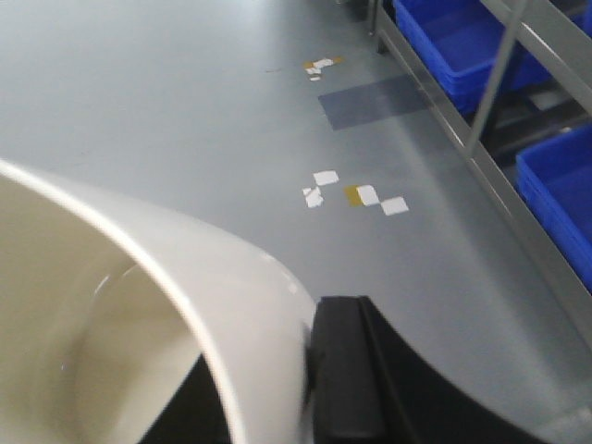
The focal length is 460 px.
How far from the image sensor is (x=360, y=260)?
3.880 ft

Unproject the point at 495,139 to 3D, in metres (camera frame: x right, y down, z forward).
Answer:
(0.489, -0.172, 1.152)

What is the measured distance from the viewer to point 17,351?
0.167 m

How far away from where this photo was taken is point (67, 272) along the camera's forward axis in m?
0.170

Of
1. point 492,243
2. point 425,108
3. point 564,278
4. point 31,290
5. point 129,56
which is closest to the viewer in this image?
point 31,290

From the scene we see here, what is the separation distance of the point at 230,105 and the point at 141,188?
1.360 ft

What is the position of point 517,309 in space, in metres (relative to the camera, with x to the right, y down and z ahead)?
(0.503, 0.233, 1.069)

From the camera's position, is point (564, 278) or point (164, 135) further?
point (164, 135)

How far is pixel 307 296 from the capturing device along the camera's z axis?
15.3 cm

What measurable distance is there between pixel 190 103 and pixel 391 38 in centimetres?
70.5

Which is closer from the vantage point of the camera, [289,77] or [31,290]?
[31,290]

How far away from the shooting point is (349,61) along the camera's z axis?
162.9 centimetres

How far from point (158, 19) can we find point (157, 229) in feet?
6.677

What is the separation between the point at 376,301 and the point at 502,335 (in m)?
0.285

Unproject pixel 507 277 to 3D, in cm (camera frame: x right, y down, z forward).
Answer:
(50.1, 16.8, 111.4)

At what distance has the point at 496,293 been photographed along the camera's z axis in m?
1.096

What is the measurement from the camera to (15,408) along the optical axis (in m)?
0.164

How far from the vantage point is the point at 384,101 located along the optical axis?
1501 millimetres

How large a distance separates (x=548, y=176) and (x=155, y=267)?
113.6 cm

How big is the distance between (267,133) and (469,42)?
65.9 centimetres

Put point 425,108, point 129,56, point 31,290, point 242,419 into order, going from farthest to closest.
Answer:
point 129,56
point 425,108
point 31,290
point 242,419

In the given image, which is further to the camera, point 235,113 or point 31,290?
point 235,113

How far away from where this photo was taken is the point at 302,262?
3.925 ft
